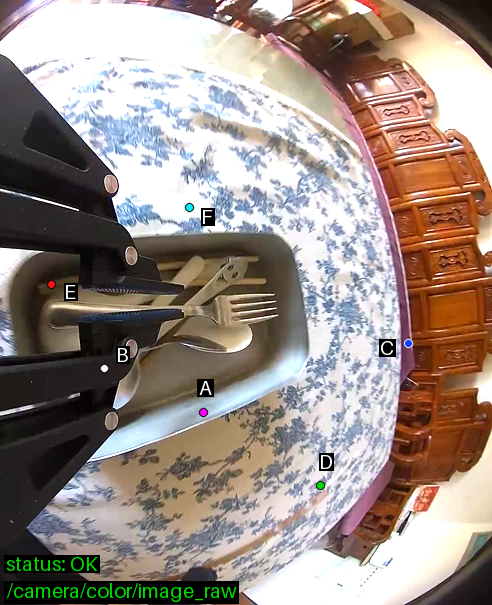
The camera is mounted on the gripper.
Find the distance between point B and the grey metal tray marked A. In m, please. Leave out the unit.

0.10

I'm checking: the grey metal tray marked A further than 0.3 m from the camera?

No

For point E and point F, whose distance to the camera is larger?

point F

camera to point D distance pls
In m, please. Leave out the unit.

0.29

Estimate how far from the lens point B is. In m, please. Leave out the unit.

0.06

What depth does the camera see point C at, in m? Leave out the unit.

0.89

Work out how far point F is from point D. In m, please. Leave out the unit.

0.46

